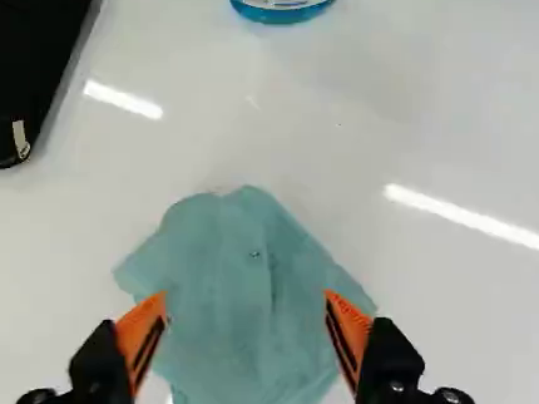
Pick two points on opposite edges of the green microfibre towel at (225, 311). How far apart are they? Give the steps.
Actual size ≈ 21.4 cm
Edges: (151, 237), (317, 403)
Size in pixels = √((317 - 151)² + (403 - 237)²) = 235 px
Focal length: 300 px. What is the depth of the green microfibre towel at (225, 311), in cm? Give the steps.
Depth = focal length · actual size / size in pixels = 300 · 21.4 / 235 = 27.3 cm
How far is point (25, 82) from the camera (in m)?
0.264
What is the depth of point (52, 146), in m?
0.296
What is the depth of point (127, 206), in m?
0.294
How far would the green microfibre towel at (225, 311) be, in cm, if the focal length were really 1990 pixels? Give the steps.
Depth = focal length · actual size / size in pixels = 1990 · 21.4 / 235 = 181.2 cm
